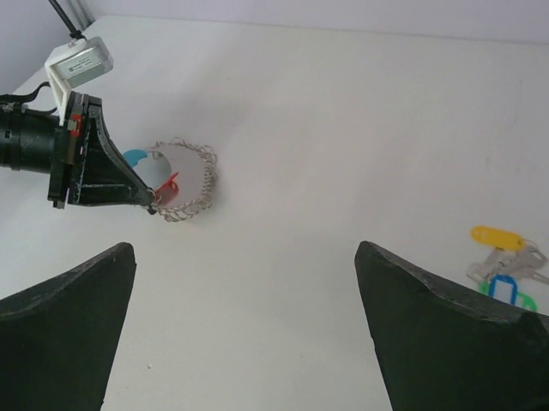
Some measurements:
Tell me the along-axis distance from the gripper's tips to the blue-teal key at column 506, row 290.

7.4 cm

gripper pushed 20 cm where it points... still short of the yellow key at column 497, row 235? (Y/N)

N

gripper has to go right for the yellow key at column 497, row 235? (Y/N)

Y

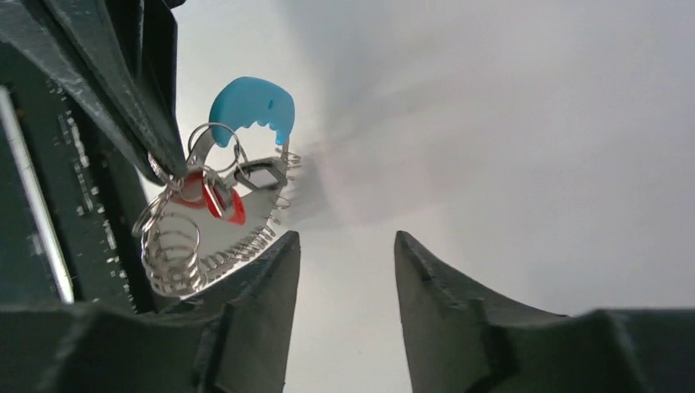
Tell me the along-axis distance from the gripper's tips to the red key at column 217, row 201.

2.1 cm

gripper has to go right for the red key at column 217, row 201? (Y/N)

N

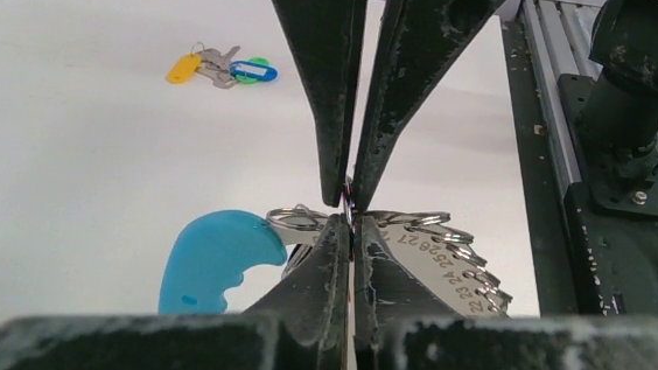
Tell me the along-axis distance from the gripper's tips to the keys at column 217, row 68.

31.9 cm

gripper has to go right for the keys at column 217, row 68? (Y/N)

N

